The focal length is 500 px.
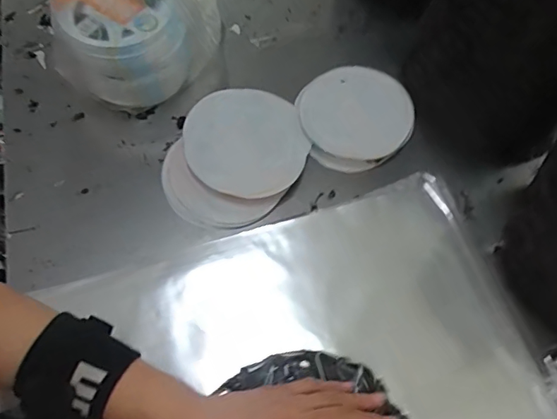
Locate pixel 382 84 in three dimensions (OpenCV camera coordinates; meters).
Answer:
(0.125, -0.151, 0.598)

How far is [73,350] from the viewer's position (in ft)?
1.278

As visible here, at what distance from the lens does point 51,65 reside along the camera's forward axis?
2.003 ft

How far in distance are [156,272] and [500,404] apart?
0.345m

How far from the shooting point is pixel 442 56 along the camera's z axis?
53.6 cm

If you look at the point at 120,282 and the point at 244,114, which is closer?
the point at 120,282

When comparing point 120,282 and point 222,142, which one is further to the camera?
point 222,142

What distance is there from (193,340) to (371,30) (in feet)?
1.584

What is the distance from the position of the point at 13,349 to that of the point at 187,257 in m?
0.182

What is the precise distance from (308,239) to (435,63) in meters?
0.242

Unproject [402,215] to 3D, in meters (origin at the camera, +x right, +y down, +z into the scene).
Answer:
(0.130, 0.007, 0.526)

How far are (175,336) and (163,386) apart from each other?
0.064 m

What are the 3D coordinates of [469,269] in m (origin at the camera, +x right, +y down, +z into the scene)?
(0.193, 0.060, 0.506)

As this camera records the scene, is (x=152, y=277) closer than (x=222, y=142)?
Yes

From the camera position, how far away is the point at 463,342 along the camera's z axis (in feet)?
1.564

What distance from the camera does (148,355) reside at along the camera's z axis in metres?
0.449

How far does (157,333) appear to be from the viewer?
0.462 metres

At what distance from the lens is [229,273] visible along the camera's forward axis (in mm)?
491

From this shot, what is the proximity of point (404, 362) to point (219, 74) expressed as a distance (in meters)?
0.426

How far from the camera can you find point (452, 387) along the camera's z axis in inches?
18.17

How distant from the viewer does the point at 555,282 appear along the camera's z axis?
47.7 cm
